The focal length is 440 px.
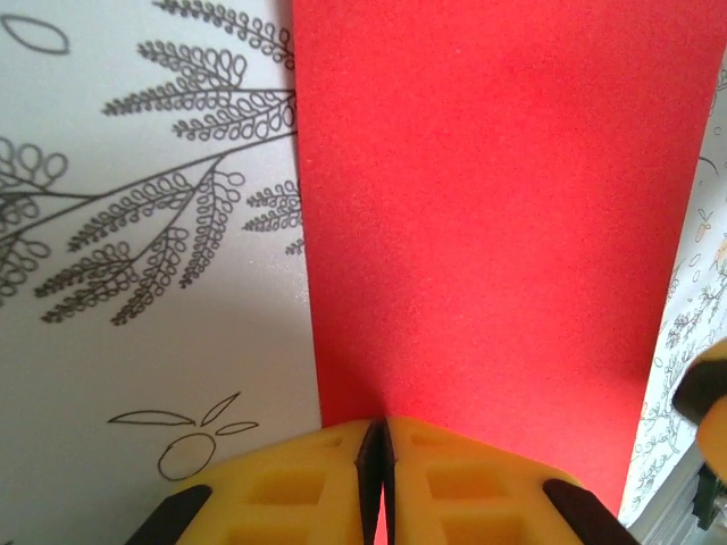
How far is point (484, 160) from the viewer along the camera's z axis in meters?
0.087

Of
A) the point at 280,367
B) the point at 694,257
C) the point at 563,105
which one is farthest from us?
the point at 694,257

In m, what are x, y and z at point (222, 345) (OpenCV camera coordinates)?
(-0.022, 0.011, 0.067)

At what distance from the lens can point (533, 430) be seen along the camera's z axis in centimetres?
12.6

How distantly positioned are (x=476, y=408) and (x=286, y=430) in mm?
50

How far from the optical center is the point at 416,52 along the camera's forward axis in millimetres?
72

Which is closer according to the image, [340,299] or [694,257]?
[340,299]

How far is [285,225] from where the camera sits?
68 mm

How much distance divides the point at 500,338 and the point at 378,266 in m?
0.042

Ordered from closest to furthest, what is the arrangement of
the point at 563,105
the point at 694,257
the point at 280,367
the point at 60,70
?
the point at 60,70, the point at 280,367, the point at 563,105, the point at 694,257

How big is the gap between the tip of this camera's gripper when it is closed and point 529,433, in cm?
5.6

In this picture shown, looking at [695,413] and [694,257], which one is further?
[694,257]

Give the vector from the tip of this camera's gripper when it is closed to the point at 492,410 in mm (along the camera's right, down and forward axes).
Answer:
(30, 0, 18)

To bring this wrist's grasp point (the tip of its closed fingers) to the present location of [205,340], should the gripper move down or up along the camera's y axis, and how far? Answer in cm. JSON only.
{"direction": "up", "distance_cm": 2.4}

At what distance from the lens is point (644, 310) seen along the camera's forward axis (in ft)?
0.464

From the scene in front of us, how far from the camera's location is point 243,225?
64 mm

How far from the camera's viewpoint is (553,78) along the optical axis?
0.091 m

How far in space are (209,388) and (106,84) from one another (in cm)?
4.3

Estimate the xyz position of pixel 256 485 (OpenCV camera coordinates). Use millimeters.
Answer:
(-16, 31, 64)

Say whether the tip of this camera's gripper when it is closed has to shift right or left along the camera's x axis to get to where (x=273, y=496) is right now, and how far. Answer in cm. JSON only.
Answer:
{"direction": "left", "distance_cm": 1.6}

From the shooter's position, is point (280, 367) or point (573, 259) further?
point (573, 259)

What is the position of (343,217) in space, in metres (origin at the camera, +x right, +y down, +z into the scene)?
(-0.004, -0.009, 0.073)

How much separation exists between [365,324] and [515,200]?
0.140ft

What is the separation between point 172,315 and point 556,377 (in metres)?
0.105

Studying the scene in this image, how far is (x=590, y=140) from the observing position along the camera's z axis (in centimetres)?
10.3

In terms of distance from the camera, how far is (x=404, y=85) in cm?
7.3

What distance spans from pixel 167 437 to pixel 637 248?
5.13 inches
